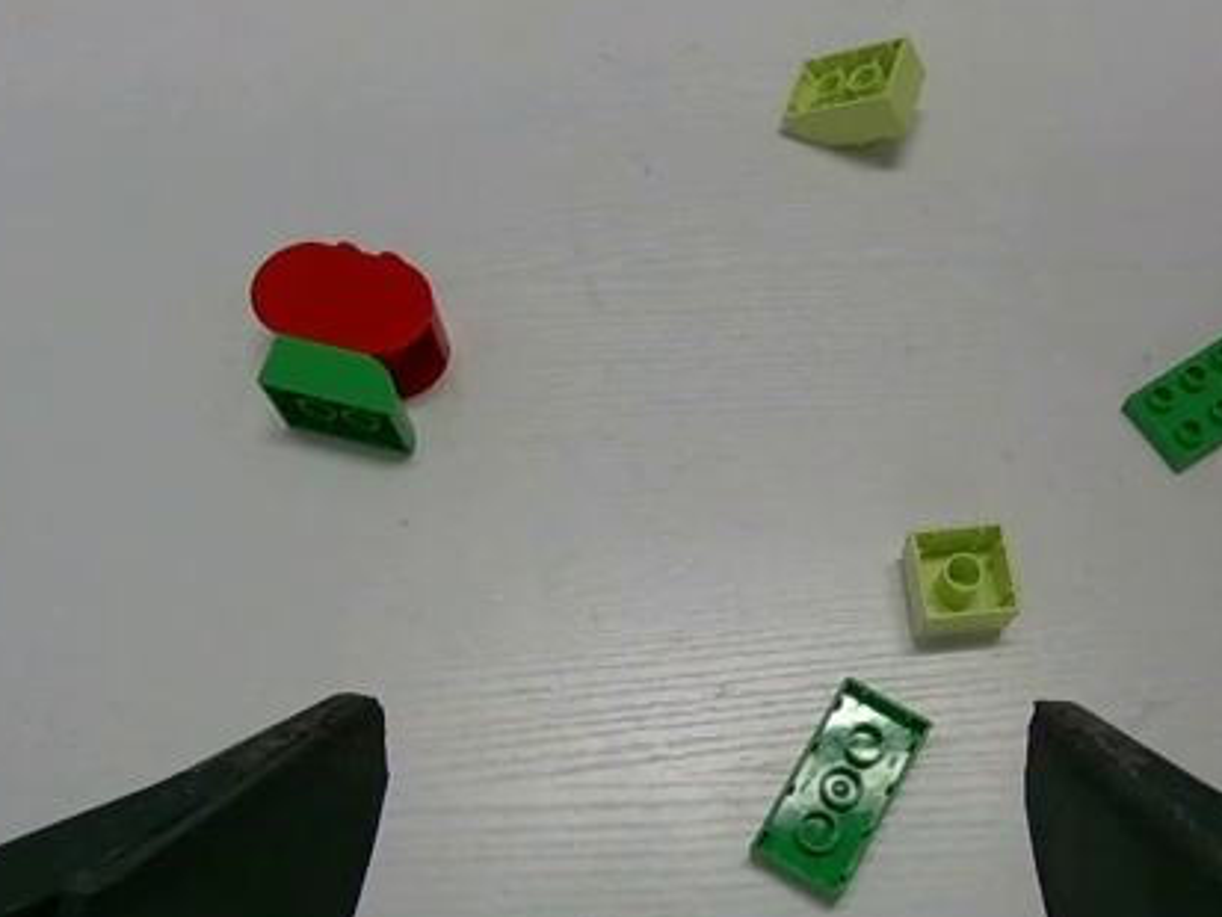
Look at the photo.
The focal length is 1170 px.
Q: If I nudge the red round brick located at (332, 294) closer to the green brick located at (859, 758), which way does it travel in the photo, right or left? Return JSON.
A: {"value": "right"}
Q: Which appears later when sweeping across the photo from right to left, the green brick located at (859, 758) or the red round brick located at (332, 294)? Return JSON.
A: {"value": "the red round brick"}
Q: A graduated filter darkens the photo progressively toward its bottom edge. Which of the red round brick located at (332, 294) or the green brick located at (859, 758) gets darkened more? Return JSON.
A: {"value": "the green brick"}
